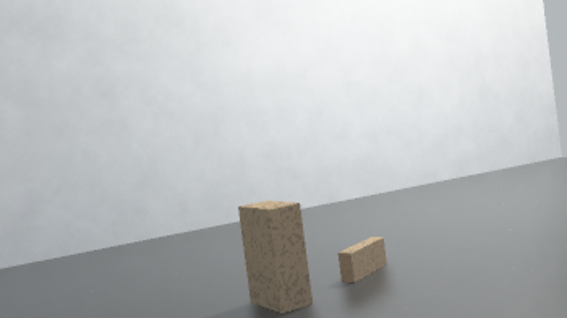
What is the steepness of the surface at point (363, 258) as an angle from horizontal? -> 89 deg
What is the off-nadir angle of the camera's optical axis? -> 87 deg
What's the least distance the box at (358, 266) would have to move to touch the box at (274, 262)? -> 3 in
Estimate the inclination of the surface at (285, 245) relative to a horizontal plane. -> 90 deg
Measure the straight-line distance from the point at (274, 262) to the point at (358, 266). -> 5 in
